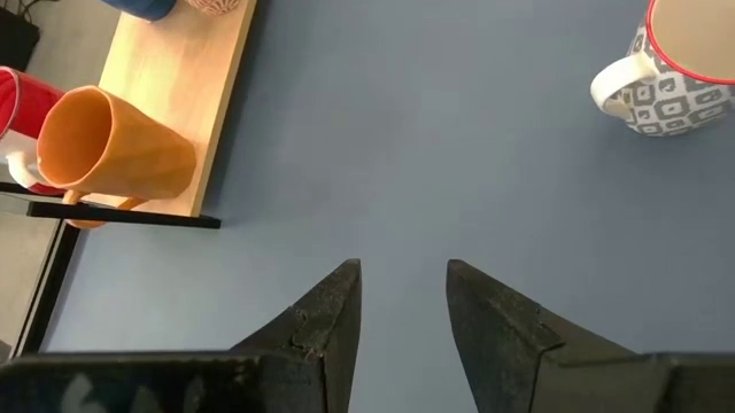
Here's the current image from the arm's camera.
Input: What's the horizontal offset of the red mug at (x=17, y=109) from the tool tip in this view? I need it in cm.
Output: 32.2 to the left
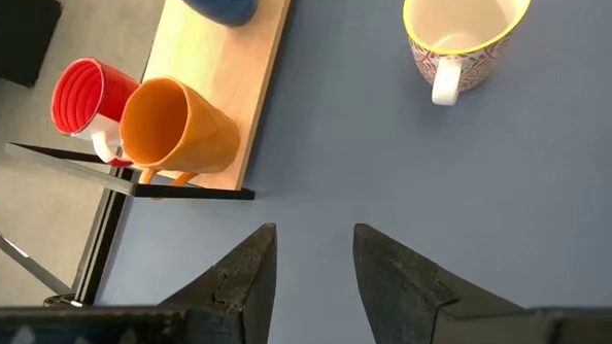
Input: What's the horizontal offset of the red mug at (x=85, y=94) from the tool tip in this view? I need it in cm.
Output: 23.8 to the left
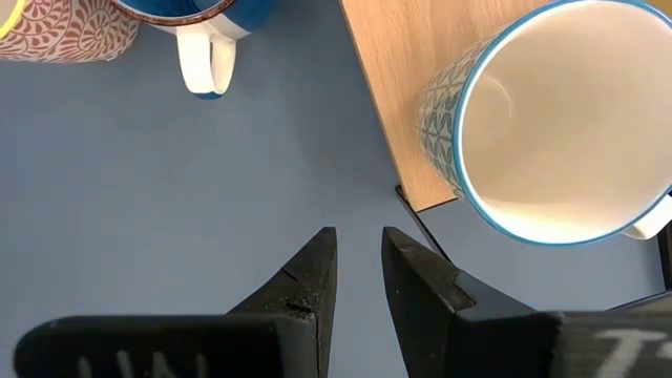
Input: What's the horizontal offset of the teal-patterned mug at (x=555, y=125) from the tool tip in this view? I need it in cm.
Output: 10.3 to the right
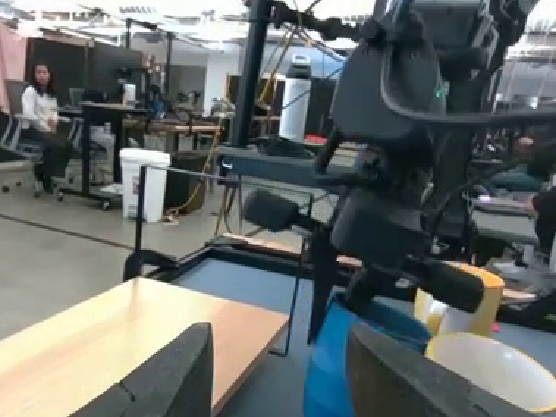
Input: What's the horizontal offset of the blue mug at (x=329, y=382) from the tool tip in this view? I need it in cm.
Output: 5.5 to the right
